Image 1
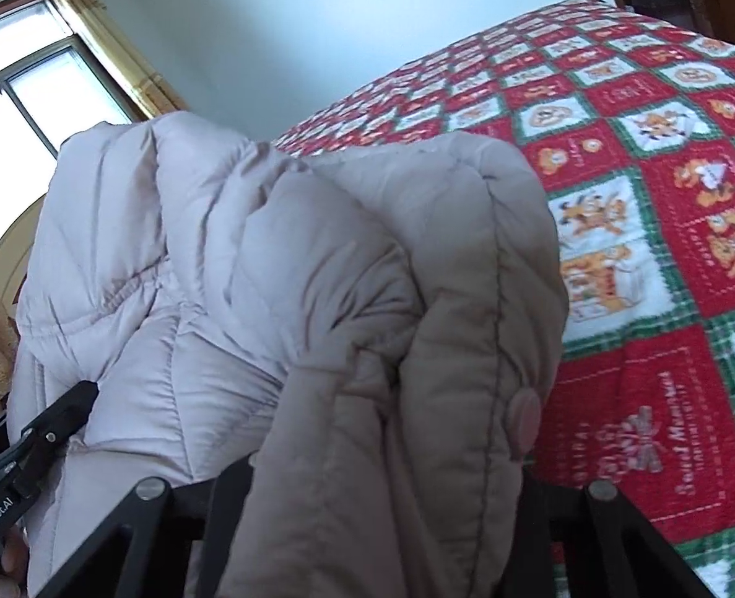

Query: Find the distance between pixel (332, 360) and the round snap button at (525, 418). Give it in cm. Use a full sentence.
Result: The Euclidean distance from pixel (332, 360) to the round snap button at (525, 418) measures 4.5 centimetres.
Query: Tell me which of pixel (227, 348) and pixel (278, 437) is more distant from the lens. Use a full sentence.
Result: Checking pixel (227, 348) against pixel (278, 437), the farther from the camera turns out to be pixel (227, 348).
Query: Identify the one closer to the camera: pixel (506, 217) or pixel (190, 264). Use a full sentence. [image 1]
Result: Weighing pixel (506, 217) against pixel (190, 264) for camera distance, the nearer is pixel (506, 217).
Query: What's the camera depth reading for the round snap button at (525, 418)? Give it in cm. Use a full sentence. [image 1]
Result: The round snap button at (525, 418) has a depth from the camera of 7.7 centimetres.
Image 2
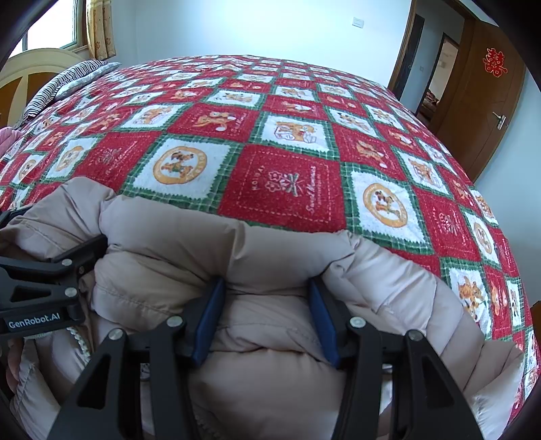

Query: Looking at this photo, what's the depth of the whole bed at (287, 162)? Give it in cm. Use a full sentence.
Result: In camera coordinates, the whole bed at (287, 162) has a depth of 18.3 centimetres.
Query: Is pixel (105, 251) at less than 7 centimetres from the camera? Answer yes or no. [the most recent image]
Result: No.
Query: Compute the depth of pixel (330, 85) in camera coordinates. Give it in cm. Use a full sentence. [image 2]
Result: The photo places pixel (330, 85) at a depth of 41.5 centimetres.
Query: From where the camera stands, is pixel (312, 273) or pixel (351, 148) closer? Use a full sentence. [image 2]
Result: Between pixel (312, 273) and pixel (351, 148), the lens is nearest to pixel (312, 273).
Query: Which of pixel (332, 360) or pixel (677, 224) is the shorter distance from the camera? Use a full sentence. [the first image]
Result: Comparing how far pixel (332, 360) and pixel (677, 224) are from the camera, the nearer is pixel (332, 360).
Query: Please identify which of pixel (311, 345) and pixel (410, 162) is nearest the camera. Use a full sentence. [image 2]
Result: Between pixel (311, 345) and pixel (410, 162), the one closer to the camera is pixel (311, 345).
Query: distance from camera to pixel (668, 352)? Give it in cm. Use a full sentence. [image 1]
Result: The camera's distance to pixel (668, 352) comes out to 13.5 centimetres.
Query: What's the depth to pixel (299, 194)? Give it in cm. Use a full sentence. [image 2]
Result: Along the camera's viewing axis, pixel (299, 194) is 16.2 centimetres out.
